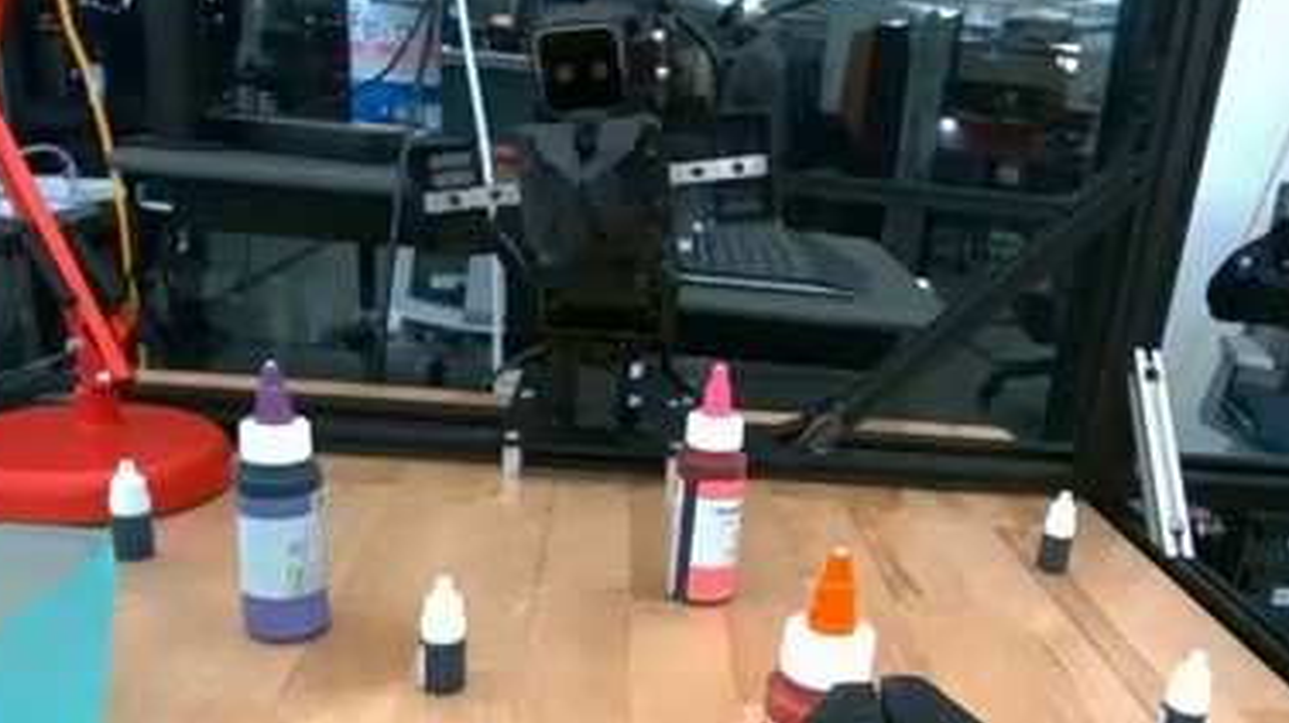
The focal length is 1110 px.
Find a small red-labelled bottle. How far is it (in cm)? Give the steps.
Position in the image: (714, 464)
Opposite edges: (703, 604), (711, 372)
Size in pixels = sqrt((711 - 703)**2 + (604 - 372)**2) = 232 px
True size ~ 11.9 cm
Distance from the camera = focal length * true size / size in pixels = 1110 * 11.9 / 232 = 56.9 cm
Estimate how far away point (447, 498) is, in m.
0.676
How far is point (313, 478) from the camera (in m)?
0.473
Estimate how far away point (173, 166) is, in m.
1.071
